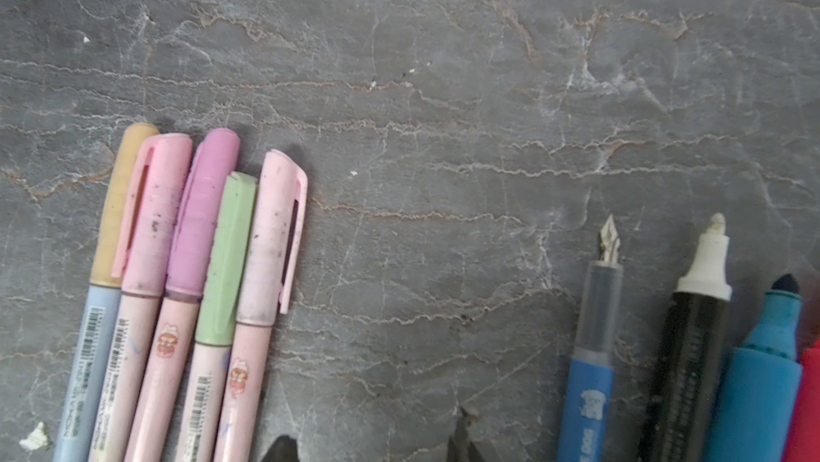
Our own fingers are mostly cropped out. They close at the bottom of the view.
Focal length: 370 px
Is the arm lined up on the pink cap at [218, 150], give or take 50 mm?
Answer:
Nope
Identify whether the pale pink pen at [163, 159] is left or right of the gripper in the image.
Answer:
Left, no doubt.
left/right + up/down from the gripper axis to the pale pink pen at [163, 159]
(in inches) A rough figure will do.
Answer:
You'd move 3 in to the left and 2 in up.
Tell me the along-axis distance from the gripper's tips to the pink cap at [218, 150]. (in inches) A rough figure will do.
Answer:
That'd be 3 in.
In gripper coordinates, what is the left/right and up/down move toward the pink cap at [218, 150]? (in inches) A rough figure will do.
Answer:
In the gripper's own frame, pointing the fingers straight at the pink cap at [218, 150] calls for a shift of 2 in to the left and 2 in up.
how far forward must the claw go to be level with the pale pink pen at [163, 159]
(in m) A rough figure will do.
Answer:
0.07 m along the approach axis.
